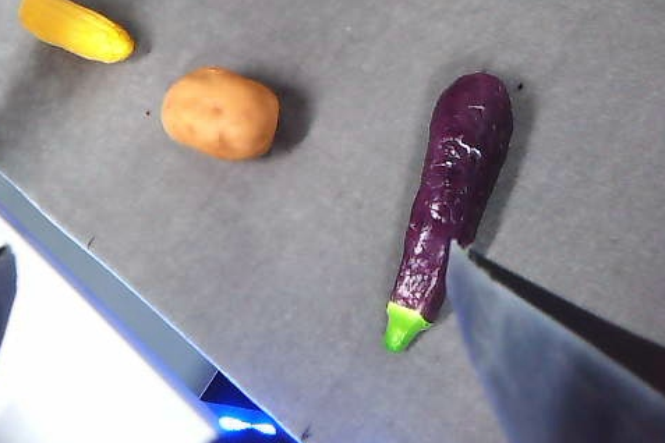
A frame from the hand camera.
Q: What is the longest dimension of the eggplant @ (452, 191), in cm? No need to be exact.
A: It's 15 cm long.
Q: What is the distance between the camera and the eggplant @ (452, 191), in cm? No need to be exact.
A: 35 cm, roughly.
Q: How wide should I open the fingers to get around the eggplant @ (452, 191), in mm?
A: Looks like 37 mm.
